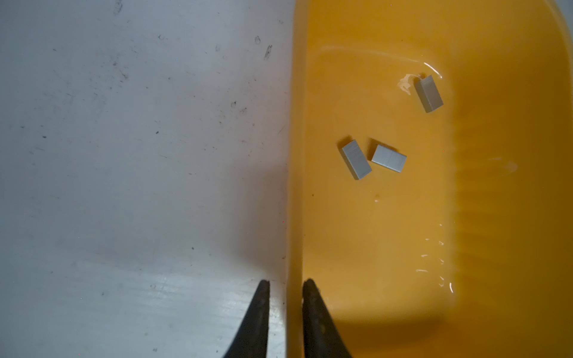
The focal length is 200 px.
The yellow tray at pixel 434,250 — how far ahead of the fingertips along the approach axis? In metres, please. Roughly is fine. 0.05 metres
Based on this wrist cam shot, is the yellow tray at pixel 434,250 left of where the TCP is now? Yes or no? no
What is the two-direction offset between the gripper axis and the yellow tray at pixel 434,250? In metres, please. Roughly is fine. right by 0.12 metres / down by 0.03 metres
